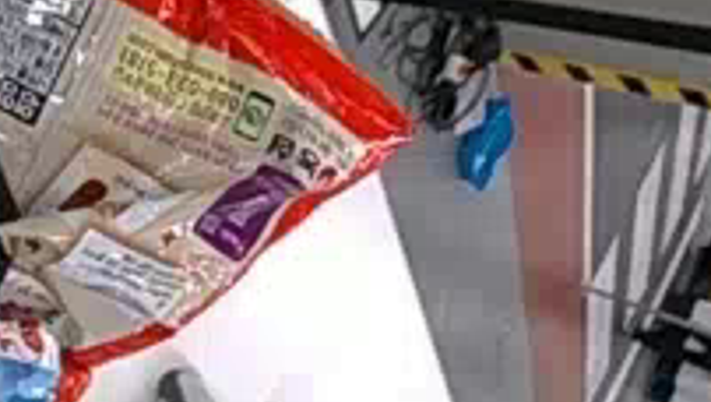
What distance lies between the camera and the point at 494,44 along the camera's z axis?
2742 mm

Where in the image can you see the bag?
(184, 37)

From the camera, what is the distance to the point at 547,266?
4.57m

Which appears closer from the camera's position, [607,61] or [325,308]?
[325,308]

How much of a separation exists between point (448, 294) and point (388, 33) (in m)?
1.44

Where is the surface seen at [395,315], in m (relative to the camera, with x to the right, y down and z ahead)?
(0.051, 0.155, 1.046)

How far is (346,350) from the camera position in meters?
0.95

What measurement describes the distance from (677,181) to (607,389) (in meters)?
2.21

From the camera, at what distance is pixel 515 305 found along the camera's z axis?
428.6 cm

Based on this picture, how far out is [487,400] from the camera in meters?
4.45

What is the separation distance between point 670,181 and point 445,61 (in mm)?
5194

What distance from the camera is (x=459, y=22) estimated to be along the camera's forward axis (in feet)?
8.33

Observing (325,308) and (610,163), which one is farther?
(610,163)

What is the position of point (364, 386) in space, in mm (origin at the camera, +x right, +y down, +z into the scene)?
(9, 250, 1035)

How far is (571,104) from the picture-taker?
4.01 m

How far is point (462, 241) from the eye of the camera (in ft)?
10.81

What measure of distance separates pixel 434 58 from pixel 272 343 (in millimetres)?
1877

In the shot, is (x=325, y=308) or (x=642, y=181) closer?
(x=325, y=308)
